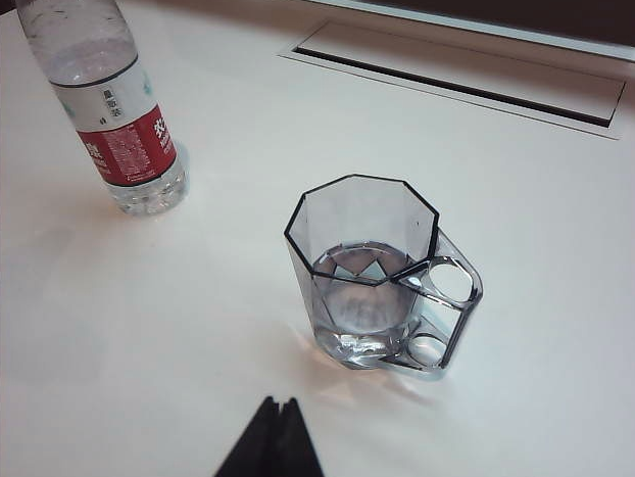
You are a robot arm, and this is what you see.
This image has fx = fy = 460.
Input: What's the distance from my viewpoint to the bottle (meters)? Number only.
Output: 0.334
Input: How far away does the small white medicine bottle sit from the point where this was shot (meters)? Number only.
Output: No small white medicine bottle visible.
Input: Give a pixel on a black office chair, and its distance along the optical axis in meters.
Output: Not in view.
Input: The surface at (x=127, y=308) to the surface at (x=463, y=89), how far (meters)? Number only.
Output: 0.404
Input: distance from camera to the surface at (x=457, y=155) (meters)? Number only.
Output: 0.435
